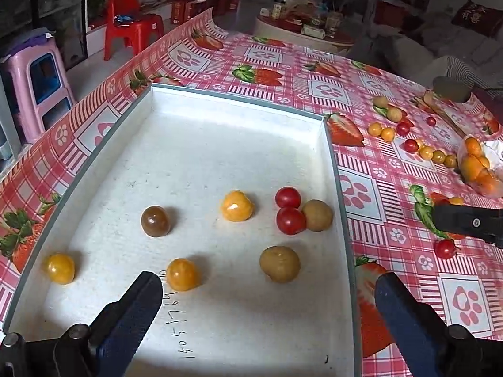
From the image, the width of the red cherry tomato located at 291,221 is estimated at 2.3 centimetres.
Along the camera's viewing axis, the red cherry tomato located at 291,221 is 20.7 centimetres out.
Measured from the camera, the closer of the orange fruit located at 472,145 and the white tray is the white tray.
